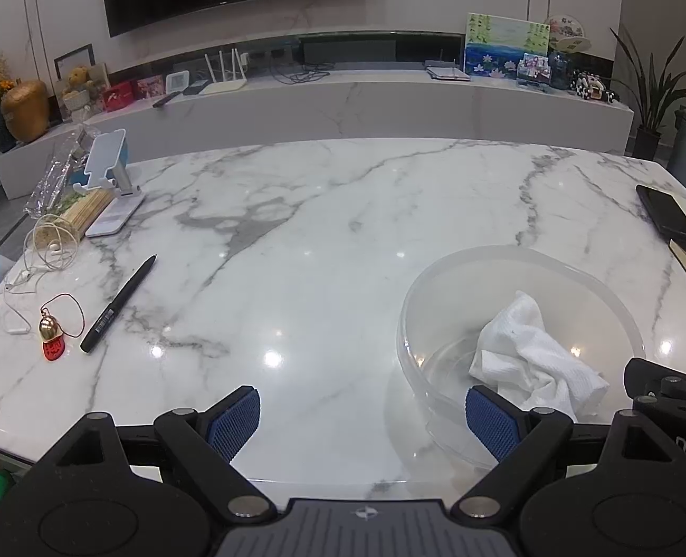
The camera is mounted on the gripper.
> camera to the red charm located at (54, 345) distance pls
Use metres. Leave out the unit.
0.315
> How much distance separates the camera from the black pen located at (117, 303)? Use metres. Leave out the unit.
0.349
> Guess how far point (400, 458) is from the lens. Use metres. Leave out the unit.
0.231
